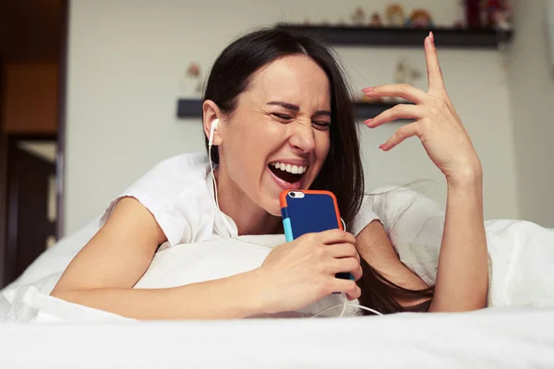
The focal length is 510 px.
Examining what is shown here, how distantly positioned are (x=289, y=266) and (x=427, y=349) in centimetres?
24

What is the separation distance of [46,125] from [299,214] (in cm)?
445

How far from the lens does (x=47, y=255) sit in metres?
1.36

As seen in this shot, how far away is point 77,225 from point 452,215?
181 cm

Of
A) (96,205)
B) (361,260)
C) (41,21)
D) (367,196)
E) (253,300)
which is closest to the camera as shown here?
(253,300)

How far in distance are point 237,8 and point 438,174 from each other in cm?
119

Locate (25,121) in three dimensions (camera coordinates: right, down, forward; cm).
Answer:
(-229, -58, 467)

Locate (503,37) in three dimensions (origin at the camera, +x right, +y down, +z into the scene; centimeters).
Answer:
(106, -69, 240)

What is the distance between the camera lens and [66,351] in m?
0.50

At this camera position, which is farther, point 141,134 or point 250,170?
point 141,134

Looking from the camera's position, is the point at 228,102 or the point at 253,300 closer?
the point at 253,300

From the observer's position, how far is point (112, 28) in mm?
2328

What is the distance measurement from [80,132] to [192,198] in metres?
1.42

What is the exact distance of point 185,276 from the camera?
82 cm

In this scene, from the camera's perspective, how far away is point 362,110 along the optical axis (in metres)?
2.30

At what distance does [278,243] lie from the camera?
98 centimetres

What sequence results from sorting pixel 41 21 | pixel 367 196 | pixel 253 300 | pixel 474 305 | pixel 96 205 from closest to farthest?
pixel 253 300
pixel 474 305
pixel 367 196
pixel 96 205
pixel 41 21

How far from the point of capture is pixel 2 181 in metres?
4.30

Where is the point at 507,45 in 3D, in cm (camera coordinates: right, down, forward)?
(109, -66, 242)

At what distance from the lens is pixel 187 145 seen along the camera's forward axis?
7.52 ft

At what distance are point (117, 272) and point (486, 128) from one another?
6.66 feet

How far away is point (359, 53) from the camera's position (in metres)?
2.40

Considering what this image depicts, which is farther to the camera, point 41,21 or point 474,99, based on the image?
point 41,21
